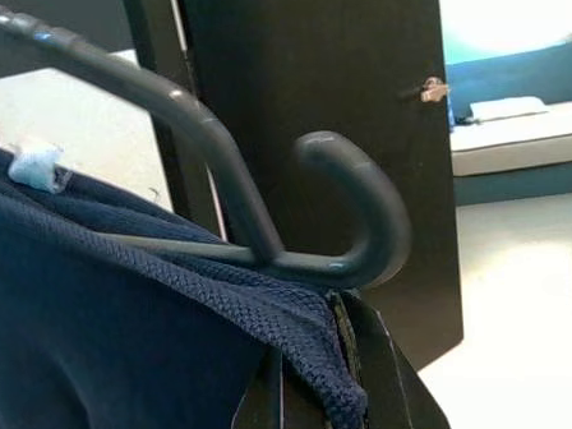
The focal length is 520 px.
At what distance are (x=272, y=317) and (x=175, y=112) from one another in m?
0.04

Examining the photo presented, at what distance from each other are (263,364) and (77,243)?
0.06m

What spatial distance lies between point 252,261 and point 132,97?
36mm

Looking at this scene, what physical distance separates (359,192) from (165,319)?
51 millimetres

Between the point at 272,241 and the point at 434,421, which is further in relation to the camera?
the point at 272,241

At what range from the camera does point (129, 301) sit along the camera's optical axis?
4.38 inches

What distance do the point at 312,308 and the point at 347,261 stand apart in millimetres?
11

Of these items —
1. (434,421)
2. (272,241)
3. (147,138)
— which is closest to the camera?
(434,421)

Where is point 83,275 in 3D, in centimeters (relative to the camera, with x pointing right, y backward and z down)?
(-4.6, -11.6, 1.4)

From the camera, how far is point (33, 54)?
0.09 m

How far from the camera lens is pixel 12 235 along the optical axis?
0.12 m

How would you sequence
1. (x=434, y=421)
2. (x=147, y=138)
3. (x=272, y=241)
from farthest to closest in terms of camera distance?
(x=147, y=138) → (x=272, y=241) → (x=434, y=421)

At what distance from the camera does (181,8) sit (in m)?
1.01

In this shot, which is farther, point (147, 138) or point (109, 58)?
point (147, 138)

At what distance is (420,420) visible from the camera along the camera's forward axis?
7.0 cm

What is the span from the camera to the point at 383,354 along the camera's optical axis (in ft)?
0.27

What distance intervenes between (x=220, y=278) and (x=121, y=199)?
4.4cm

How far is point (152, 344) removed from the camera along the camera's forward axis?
0.11 meters

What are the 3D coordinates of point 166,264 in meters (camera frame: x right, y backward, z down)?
(-0.023, -0.100, 0.010)

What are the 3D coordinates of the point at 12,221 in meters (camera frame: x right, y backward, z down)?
(-0.066, -0.123, 0.002)

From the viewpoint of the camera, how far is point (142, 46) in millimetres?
902

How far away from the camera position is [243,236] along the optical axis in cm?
9.6
